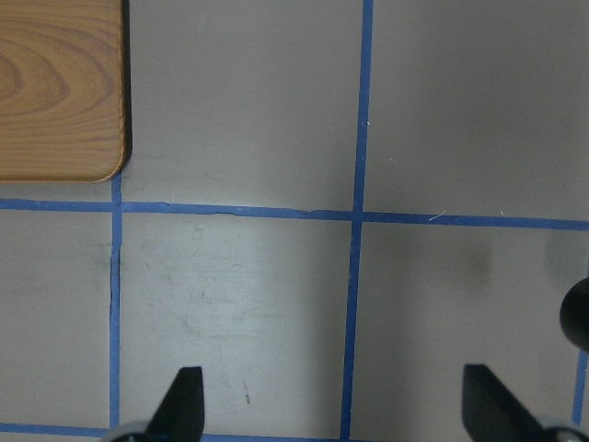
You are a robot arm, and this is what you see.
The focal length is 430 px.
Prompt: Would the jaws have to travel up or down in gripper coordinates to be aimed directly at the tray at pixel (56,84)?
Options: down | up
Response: up

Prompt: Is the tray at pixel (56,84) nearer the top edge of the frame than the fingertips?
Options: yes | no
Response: yes

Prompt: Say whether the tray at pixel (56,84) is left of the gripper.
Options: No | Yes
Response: Yes

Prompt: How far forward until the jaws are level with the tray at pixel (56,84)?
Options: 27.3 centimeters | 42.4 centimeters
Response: 27.3 centimeters

